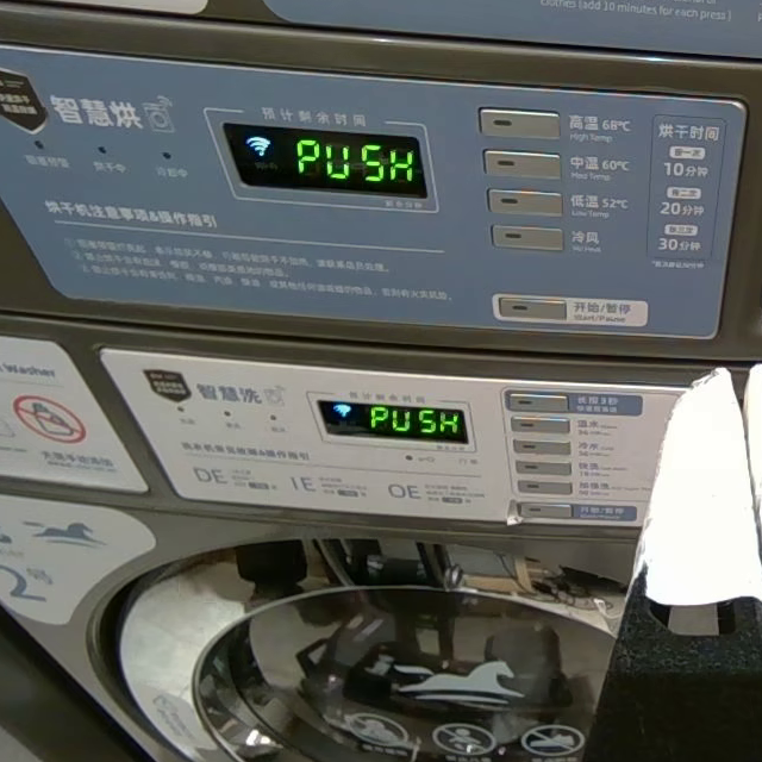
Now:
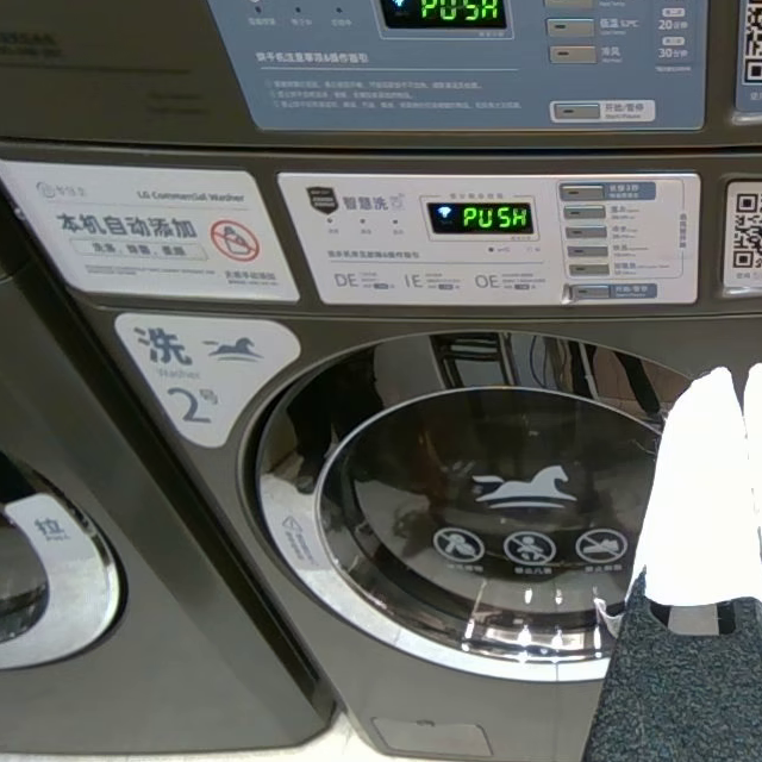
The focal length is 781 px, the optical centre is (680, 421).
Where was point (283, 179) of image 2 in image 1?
[109, 356]
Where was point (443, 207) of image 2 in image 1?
[340, 406]
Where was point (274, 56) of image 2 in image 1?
[73, 208]
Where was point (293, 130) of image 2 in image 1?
[114, 301]
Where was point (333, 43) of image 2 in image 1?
[163, 198]
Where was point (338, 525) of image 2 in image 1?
[222, 705]
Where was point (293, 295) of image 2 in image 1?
[138, 485]
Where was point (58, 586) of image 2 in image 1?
out of view
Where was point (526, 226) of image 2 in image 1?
[458, 435]
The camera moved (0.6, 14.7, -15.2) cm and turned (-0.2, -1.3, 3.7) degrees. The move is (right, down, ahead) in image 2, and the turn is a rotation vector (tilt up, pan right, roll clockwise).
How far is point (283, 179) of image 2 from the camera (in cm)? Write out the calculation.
In image 1: (109, 356)
Lens distortion: small
Corrected for the turn = (109, 356) rotated by (0.2, 1.3, -3.7) degrees = (133, 390)
Shift in y = 390 − 179 = 211 px
Pixels from centre = 390 − 421 = -31 px
Depth = (focal length × move down − pixels from centre × move ahead) ÷ shift = (781 × 14.7 − (-31) × (-15.2)) ÷ 211 = (11480.7 − 471.2) ÷ 211 = 11009.5 ÷ 211 = 52.2 cm
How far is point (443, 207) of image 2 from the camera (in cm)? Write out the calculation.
In image 1: (340, 406)
Lens distortion: small
Corrected for the turn = (340, 406) rotated by (0.2, 1.3, -3.7) degrees = (361, 425)
Shift in y = 425 − 207 = 218 px
Pixels from centre = 425 − 421 = 4 px
Depth = (focal length × move down − pixels from centre × move ahead) ÷ shift = (781 × 14.7 − 4 × (-15.2)) ÷ 218 = (11480.7 − (-60.8)) ÷ 218 = 11541.5 ÷ 218 = 52.9 cm
